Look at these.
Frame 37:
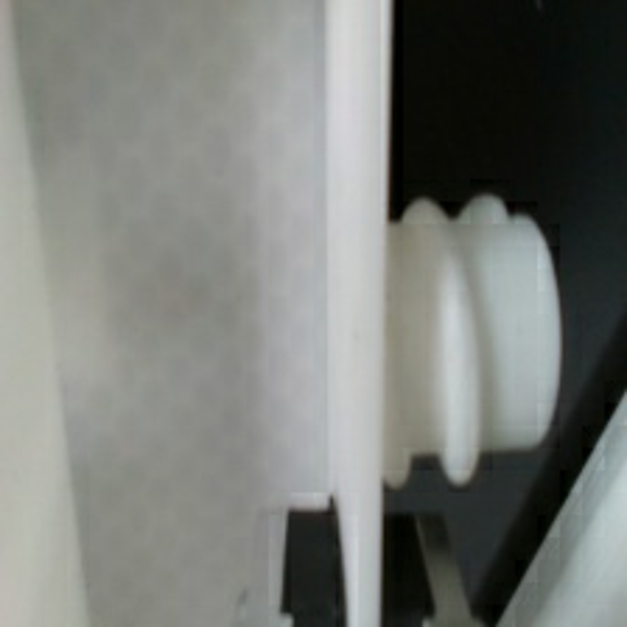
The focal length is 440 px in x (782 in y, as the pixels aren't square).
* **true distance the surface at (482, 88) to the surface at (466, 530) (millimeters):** 60
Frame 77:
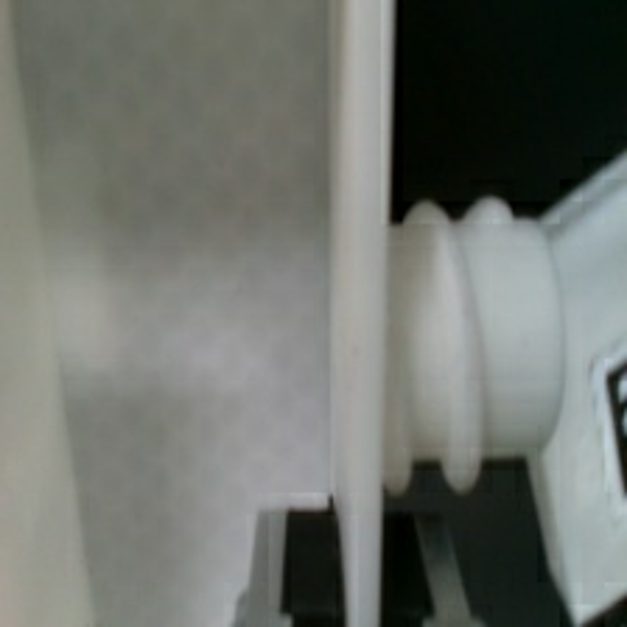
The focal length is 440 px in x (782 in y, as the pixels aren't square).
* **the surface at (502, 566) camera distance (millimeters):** 112
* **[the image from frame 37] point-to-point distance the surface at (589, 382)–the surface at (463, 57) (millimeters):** 54
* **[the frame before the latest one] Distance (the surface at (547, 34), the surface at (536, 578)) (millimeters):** 71
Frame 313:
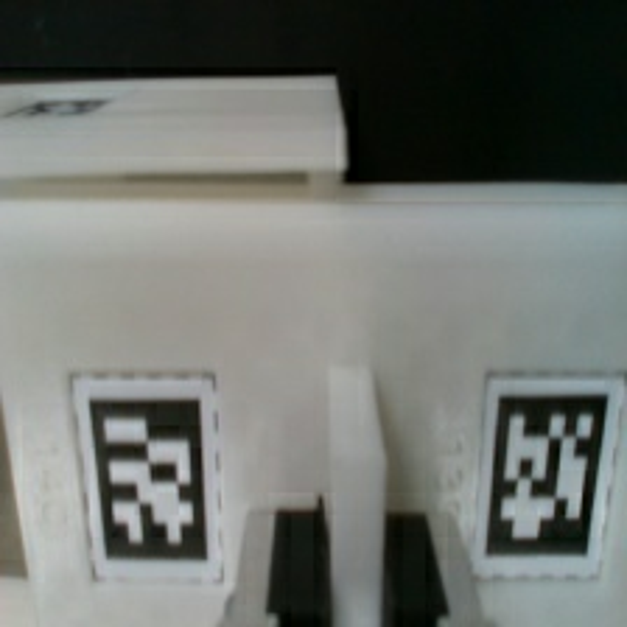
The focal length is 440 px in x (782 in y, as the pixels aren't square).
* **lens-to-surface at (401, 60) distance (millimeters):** 123
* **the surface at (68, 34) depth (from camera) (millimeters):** 123
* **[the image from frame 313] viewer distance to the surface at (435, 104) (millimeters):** 125
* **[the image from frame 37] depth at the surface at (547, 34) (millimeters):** 90
